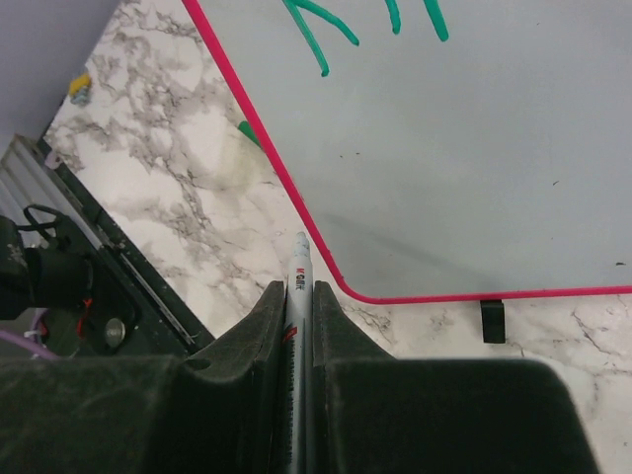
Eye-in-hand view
Operator: Tell me the distance between the camera and point (318, 200). Round it.
Robot: approximately 22 cm
Operator: Tell me the distance between the camera and point (235, 337). Round it.
Robot: approximately 9 cm
Operator: Tell me the distance between the camera and point (177, 349). Round it.
Robot: approximately 37 cm
Operator: Tell me the distance between the camera and point (457, 337). Round it.
Robot: approximately 27 cm
Operator: Tell me the distance between the camera and point (1, 183). Round it.
Robot: approximately 57 cm
Operator: Tell me the distance between the camera and point (188, 277). Round it.
Robot: approximately 38 cm
Operator: How far apart are point (235, 337) and point (177, 349) in real space, point to point? Round it.
Robot: approximately 32 cm
